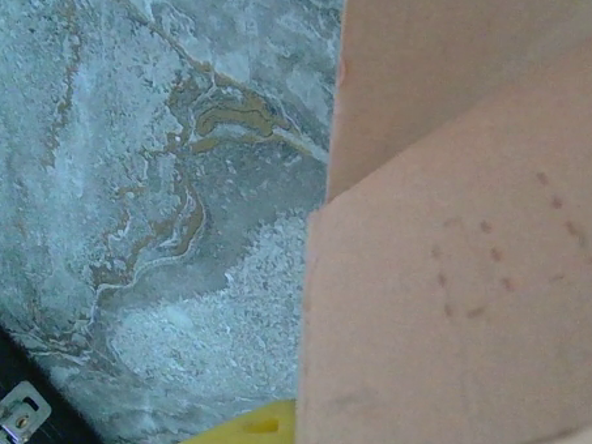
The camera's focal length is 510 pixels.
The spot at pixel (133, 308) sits 7.9 in from the camera.
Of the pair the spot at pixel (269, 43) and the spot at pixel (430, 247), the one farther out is the spot at pixel (269, 43).
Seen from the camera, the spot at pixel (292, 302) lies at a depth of 6.2 in.
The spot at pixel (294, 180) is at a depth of 5.1 in.
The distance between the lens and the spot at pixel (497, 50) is 3.5 in.
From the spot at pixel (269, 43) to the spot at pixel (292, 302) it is 3.1 in.
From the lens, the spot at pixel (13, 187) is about 7.3 in away.
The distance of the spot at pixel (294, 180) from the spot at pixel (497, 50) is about 2.2 in.
